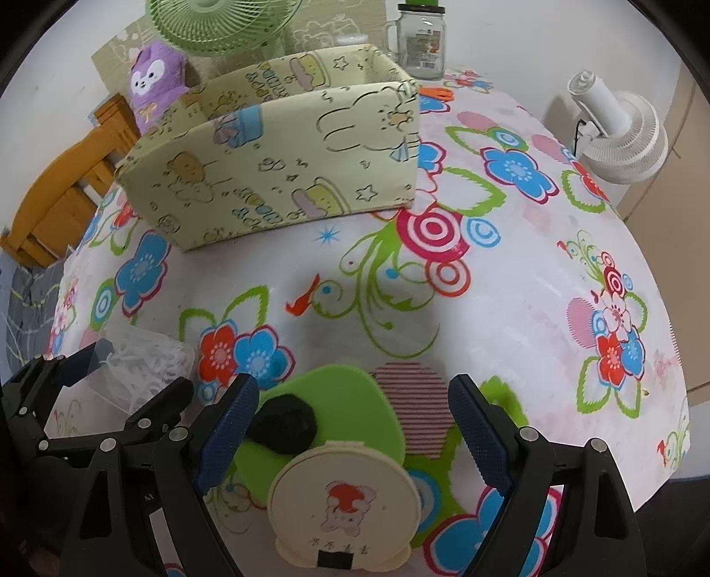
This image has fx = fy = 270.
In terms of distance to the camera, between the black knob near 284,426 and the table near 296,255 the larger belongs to the table.
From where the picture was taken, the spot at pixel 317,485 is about 10.5cm away.
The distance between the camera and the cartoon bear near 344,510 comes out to 10.1cm.
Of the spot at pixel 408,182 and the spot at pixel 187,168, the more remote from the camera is the spot at pixel 408,182.
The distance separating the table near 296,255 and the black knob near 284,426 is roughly 11.3cm.
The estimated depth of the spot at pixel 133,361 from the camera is 13.4cm.
